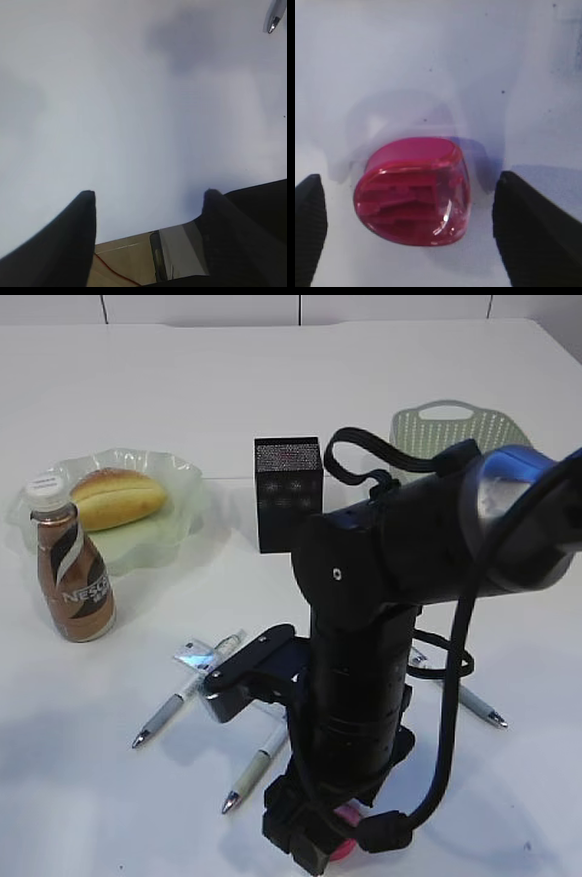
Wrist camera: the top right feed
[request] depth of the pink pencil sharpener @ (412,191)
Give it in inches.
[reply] About 4.4 in from the camera.
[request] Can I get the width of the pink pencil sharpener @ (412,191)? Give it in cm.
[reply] Just about 4.1 cm.
